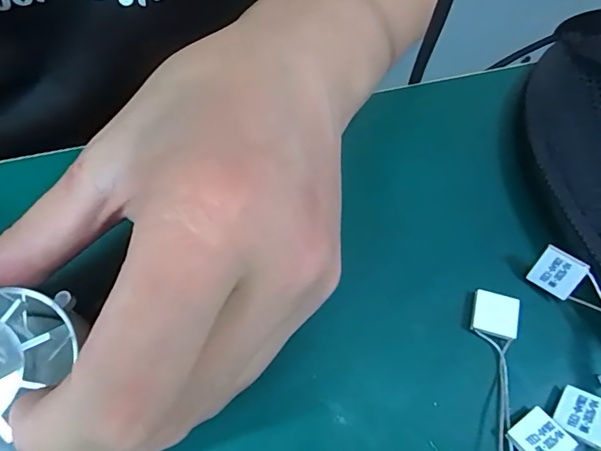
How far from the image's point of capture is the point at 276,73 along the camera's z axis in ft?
0.442

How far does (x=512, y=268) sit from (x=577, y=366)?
1.60 inches

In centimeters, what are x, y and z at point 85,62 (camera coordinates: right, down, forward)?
(-11.4, -8.6, 23.7)

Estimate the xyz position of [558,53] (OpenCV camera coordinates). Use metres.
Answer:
(0.128, -0.085, 0.225)

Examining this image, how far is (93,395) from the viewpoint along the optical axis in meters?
0.083

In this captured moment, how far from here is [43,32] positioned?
0.732 feet

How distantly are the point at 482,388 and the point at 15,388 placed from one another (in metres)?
0.145

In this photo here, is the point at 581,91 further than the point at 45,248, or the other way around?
the point at 581,91

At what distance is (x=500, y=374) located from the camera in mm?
161

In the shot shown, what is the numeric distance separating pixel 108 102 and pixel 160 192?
18.4 cm

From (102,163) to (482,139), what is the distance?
163mm

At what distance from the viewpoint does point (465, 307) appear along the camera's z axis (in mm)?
171

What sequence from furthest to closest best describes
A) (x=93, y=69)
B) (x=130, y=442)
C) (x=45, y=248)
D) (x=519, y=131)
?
(x=93, y=69) > (x=519, y=131) > (x=45, y=248) > (x=130, y=442)

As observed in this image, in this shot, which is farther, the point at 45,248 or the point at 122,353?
the point at 45,248

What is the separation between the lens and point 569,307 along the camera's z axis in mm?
171

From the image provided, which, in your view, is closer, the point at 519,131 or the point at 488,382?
the point at 488,382

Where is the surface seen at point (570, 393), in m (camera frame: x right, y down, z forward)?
(0.093, 0.058, 0.156)

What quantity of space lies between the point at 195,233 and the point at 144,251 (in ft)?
0.038

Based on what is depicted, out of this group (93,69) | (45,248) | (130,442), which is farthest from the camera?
(93,69)

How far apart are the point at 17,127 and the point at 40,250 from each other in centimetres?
18.4

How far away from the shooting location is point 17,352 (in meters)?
0.116

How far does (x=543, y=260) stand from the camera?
0.172 m

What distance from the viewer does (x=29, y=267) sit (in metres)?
0.132
